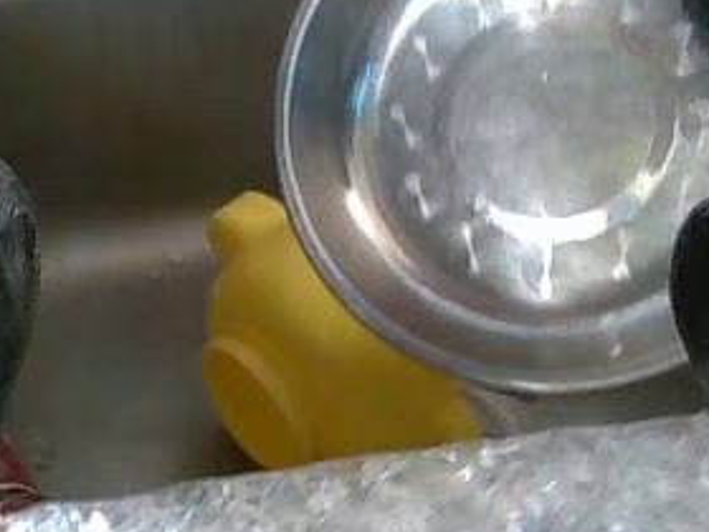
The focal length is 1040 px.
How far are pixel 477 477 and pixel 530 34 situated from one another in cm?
15.4

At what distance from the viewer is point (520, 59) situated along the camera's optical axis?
0.272 m

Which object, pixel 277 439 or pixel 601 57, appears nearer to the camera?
pixel 601 57

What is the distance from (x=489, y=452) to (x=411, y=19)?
15.1cm

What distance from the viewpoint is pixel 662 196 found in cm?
27.5

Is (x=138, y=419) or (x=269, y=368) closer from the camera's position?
(x=269, y=368)

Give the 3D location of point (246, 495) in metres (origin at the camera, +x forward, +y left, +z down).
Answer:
(0.139, 0.015, 0.031)

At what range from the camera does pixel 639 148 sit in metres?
0.275

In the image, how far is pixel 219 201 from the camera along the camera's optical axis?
50.1 cm

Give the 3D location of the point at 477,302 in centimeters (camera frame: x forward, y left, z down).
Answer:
(28.8, -3.4, 1.0)

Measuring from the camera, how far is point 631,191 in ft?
0.910

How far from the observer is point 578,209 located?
280mm

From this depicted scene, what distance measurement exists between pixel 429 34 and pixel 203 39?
20.3 cm

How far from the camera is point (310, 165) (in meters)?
0.285

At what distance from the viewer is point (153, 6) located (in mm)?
432

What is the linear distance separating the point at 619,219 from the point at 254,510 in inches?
6.73
